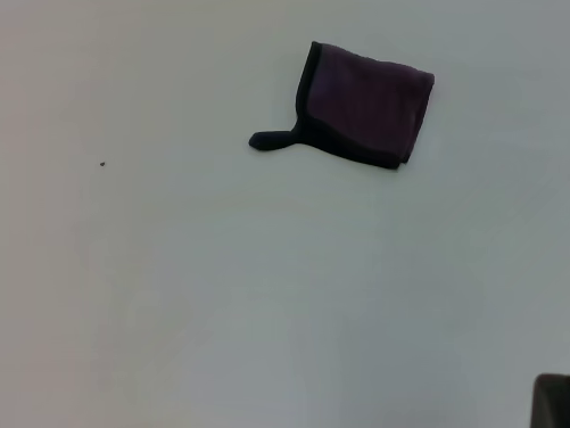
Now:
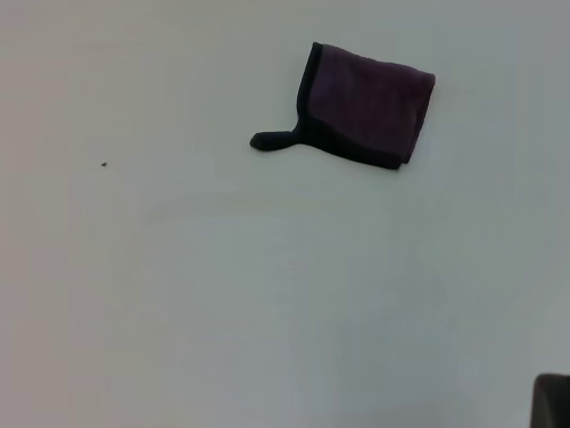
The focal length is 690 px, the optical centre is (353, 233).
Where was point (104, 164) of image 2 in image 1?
[100, 164]
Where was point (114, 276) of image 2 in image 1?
[111, 276]
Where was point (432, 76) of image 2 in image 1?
[432, 76]
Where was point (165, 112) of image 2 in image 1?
[163, 111]
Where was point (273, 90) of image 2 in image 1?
[272, 90]
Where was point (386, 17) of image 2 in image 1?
[385, 17]
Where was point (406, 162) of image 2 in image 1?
[405, 162]
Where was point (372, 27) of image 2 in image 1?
[371, 27]
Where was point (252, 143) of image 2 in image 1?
[250, 143]
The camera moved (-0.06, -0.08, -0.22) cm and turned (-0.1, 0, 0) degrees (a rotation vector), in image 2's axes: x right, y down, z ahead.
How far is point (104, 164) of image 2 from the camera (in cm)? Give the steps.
Match in image 1: (100, 164)
Lens distortion: small
With the camera's turn undone = (100, 164) rotated by (0.1, 0, 0) degrees = (100, 163)
Shift in x = 100 − 104 = -4 px, too small to triangulate
Estimated depth ≈ 58.2 cm
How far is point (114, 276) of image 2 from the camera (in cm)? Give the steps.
Match in image 1: (111, 276)
Lens distortion: small
With the camera's turn undone = (111, 276) rotated by (0.1, 0, 0) degrees = (111, 275)
Shift in x = 111 − 114 = -3 px, too small to triangulate
Estimated depth ≈ 53.1 cm
